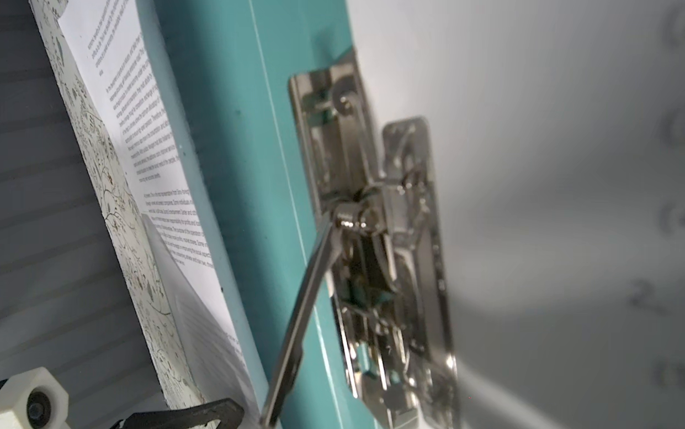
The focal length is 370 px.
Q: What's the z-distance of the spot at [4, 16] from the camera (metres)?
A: 0.428 m
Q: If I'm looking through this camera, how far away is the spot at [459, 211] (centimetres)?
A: 7.1 cm
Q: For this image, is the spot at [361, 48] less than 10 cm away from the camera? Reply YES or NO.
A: YES
